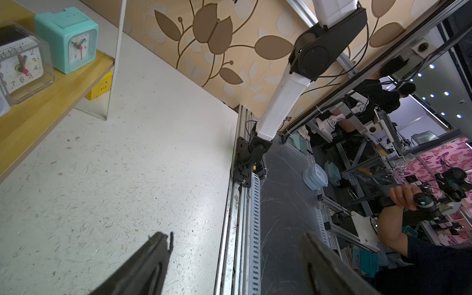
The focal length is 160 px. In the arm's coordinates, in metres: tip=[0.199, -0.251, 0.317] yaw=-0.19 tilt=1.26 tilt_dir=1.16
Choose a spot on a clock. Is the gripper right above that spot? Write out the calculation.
Clock: at (67, 29)
Where the gripper would land: (137, 280)
Gap right in the image ≈ -0.191 m
Gap up in the image ≈ 0.207 m
Image right, in the arm's axes = (cos(yaw), sin(yaw)) = (cos(-0.19), sin(-0.19)) = (0.982, -0.189)
Image up, in the arm's axes = (-sin(yaw), cos(yaw)) = (0.189, 0.982)
Move = gap right * image right + gap up * image up = -0.191 * (0.982, -0.189) + 0.207 * (0.189, 0.982) = (-0.148, 0.239) m
Goal = tip + move = (0.199, -0.251) + (-0.148, 0.239) = (0.051, -0.012) m
Distance to move = sqrt((-0.148)^2 + 0.239^2) = 0.281 m
Lined up (within 0.02 m)? 0.281 >= 0.02, so no
